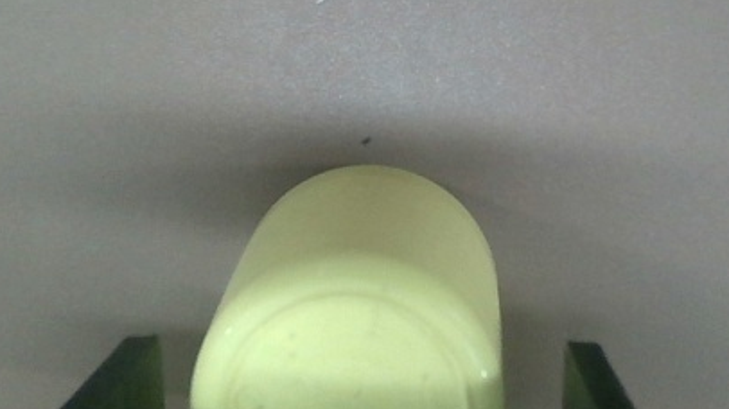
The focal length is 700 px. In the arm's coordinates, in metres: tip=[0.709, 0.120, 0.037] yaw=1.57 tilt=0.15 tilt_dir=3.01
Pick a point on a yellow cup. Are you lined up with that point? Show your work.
Yellow cup: pixel (349, 377)
Spot straight below the gripper: (369, 359)
Error right in the image ~ -0.002 m
Error up in the image ~ 0.011 m, after correcting for the viewing angle (in raw pixels, the point is below the landing spot)
Image right, in the arm's axes = (cos(yaw), sin(yaw)) = (cos(1.57), sin(1.57)) = (0.001, 1.000)
Image up, in the arm's axes = (-sin(yaw), cos(yaw)) = (-1.000, 0.001)
Move = error right * image right + error up * image up = -0.002 * (0.001, 1.000) + 0.011 * (-1.000, 0.001) = (-0.011, -0.002) m
Goal = tip + move = (0.709, 0.120) + (-0.011, -0.002) = (0.698, 0.118) m
Distance to move = sqrt((-0.011)**2 + (-0.002)**2) = 0.011 m
Lined up (within 0.02 m)? 0.011 < 0.02, so yes
